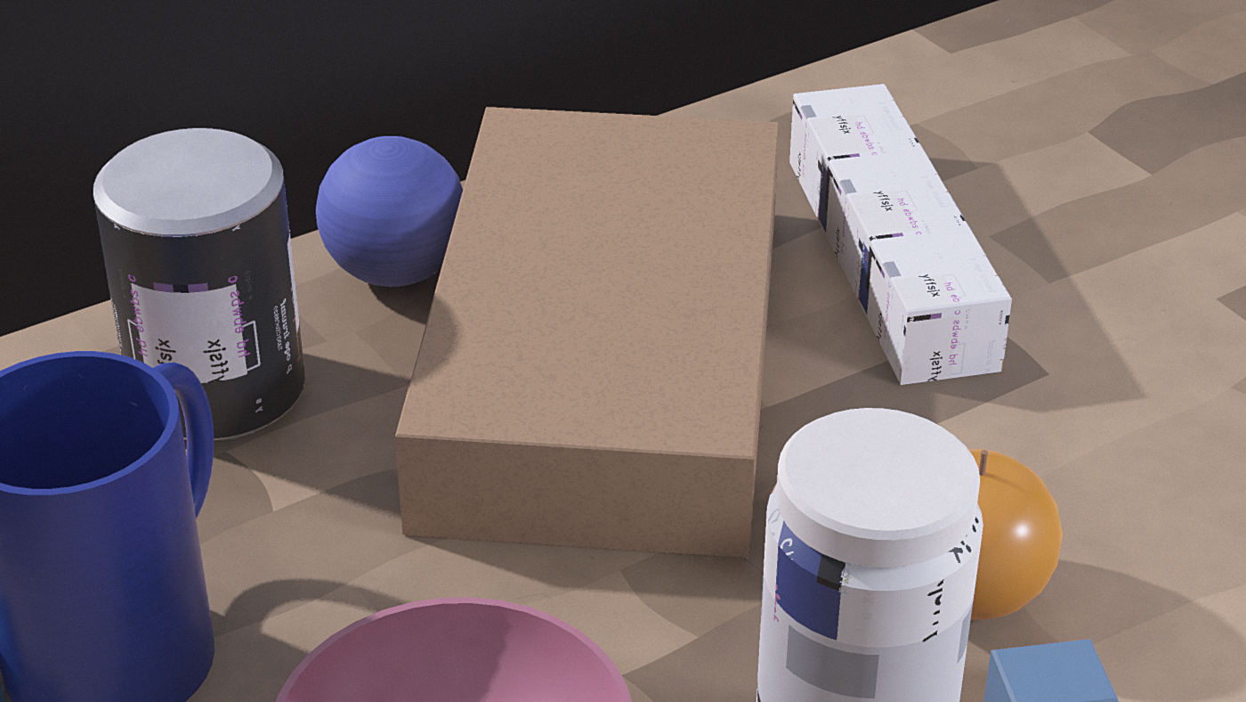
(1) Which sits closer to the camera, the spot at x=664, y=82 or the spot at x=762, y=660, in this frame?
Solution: the spot at x=762, y=660
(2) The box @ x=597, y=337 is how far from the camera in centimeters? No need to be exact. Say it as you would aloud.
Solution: eighty-nine centimetres
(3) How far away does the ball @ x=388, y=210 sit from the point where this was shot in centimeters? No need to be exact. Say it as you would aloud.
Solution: ninety-six centimetres
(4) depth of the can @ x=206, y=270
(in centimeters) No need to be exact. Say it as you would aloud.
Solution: eighty-six centimetres
